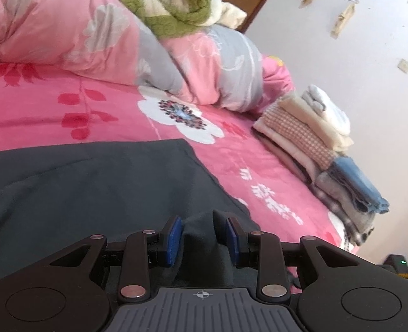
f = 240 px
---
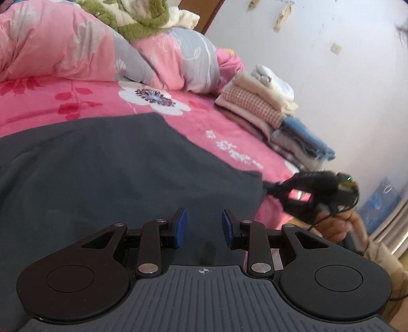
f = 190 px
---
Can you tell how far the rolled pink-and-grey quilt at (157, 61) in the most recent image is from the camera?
around 0.531 m
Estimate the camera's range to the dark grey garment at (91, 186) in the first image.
around 0.223 m
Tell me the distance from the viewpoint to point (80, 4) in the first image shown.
around 0.324 m
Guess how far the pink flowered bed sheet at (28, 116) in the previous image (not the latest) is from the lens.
around 0.258 m
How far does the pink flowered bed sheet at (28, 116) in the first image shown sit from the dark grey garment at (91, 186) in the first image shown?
around 0.159 m
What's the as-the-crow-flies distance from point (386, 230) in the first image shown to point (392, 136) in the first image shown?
around 0.593 m
